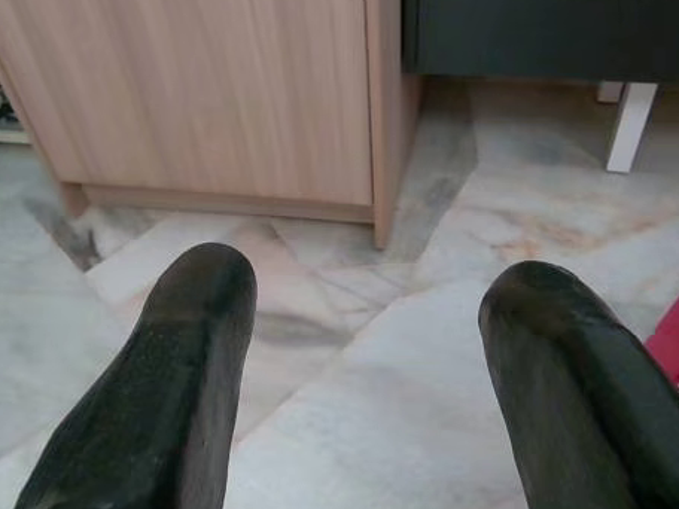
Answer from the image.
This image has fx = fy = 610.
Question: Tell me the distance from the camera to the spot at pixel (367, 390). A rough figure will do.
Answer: 31 in

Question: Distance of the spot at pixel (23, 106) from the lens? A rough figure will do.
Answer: 36 in

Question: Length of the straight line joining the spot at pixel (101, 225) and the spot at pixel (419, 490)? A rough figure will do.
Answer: 28 in

